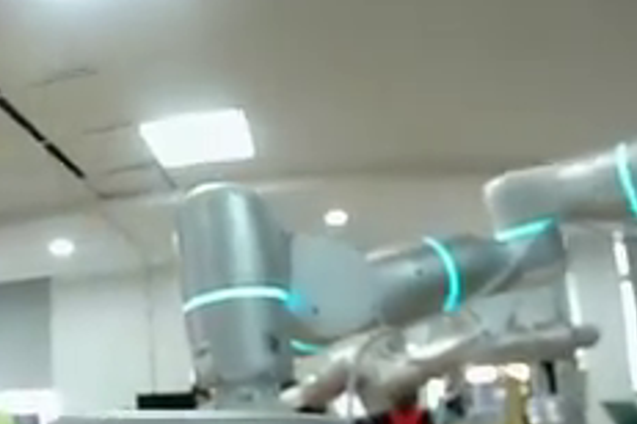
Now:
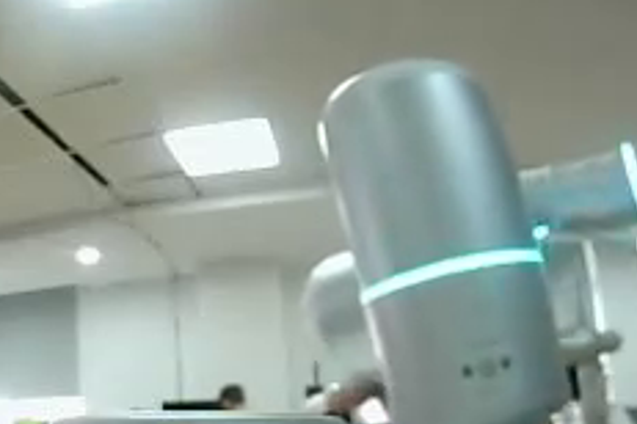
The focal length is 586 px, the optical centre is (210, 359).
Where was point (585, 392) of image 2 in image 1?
[562, 386]
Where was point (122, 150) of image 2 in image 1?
[97, 141]
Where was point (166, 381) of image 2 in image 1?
[140, 373]
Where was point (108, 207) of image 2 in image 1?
[82, 199]
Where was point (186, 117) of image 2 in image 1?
[161, 108]
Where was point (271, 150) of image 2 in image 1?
[246, 142]
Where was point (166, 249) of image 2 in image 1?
[139, 241]
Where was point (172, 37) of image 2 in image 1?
[149, 27]
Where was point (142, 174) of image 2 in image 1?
[116, 166]
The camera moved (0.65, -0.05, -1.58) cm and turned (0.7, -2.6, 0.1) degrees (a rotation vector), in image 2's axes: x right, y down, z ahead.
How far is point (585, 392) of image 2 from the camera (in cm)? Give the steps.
Match in image 1: (562, 386)
Lens distortion: too large to triangulate
Depth by eye: about 196.8 cm
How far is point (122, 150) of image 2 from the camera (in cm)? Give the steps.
Match in image 1: (97, 141)
Lens distortion: too large to triangulate
Depth by eye: about 334.7 cm
